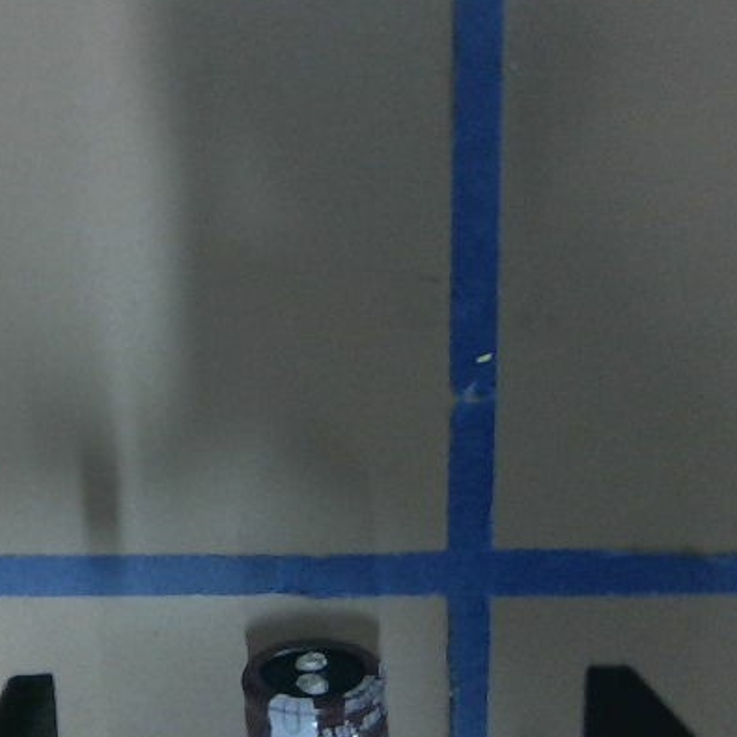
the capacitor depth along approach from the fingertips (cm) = 2.0
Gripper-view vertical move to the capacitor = down
